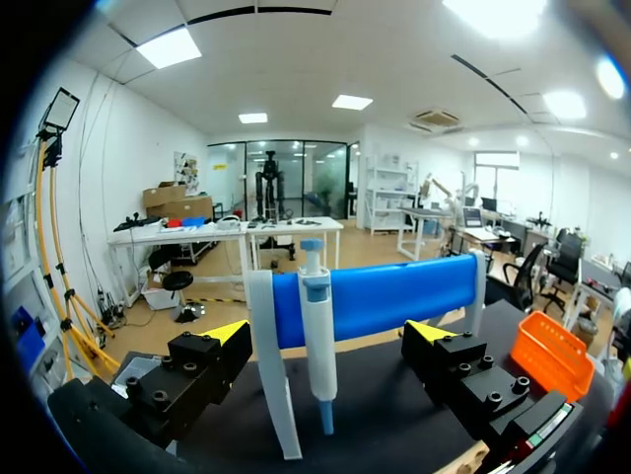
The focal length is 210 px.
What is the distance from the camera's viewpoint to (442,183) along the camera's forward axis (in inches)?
92.33

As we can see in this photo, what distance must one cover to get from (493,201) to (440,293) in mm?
6003

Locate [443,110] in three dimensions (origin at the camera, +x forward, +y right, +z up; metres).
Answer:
(2.642, 2.036, 2.385)

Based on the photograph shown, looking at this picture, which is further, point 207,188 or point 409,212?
point 207,188

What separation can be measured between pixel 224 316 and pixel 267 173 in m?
2.03

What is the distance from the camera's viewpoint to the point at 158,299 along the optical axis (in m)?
1.50

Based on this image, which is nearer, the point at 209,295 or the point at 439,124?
the point at 209,295

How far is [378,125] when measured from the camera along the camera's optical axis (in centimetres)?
417.7

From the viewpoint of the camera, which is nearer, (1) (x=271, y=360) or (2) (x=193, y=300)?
(1) (x=271, y=360)

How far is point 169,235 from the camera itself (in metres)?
1.35

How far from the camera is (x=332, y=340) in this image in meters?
0.16

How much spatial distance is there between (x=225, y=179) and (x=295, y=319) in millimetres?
5969

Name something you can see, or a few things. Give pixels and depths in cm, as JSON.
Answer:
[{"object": "pipette", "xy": [315, 297], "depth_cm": 14.7}]

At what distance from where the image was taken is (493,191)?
432.9cm

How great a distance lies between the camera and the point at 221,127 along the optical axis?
4148mm

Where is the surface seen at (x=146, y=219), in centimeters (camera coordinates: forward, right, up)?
(148.6, -176.9, 27.2)

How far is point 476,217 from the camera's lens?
1801 mm

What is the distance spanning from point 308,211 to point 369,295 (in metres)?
5.83
